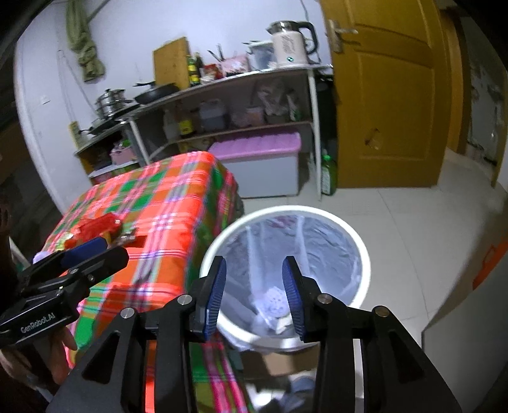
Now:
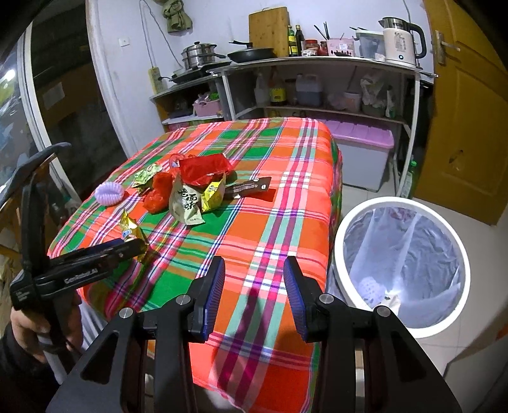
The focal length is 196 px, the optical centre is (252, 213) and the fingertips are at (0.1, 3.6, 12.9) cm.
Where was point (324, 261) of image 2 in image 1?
[177, 290]
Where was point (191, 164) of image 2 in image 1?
[88, 227]
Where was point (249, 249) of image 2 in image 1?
[124, 290]
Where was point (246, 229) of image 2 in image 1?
[124, 275]
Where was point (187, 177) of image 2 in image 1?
[86, 240]
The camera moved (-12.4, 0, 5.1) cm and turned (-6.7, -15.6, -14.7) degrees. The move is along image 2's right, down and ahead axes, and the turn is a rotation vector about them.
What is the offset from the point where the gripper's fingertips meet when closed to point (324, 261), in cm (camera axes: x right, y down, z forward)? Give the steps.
Same point in image 1: (177, 290)
Lens distortion: too large to triangulate
Depth ≈ 19.1 cm
Right of the camera ≈ 7.5 cm
Down from the camera ≈ 5.1 cm
From the fingertips = (right, down, depth) − fingertips = (7.5, 5.1, 19.1) − (0.1, 3.6, 12.9) = (7.4, 1.5, 6.2) cm
If I closed now, would that point be between the fingertips? no
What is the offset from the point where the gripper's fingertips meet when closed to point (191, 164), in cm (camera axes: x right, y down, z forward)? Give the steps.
Same point in image 1: (88, 227)
Lens distortion: too large to triangulate
Depth ≈ 28.8 cm
Right of the camera ≈ -9.6 cm
Down from the camera ≈ -7.7 cm
From the fingertips = (right, down, depth) − fingertips = (-9.6, -7.7, 28.8) − (0.1, 3.6, 12.9) = (-9.7, -11.3, 15.9) cm
If I closed now, would that point be between the fingertips? no
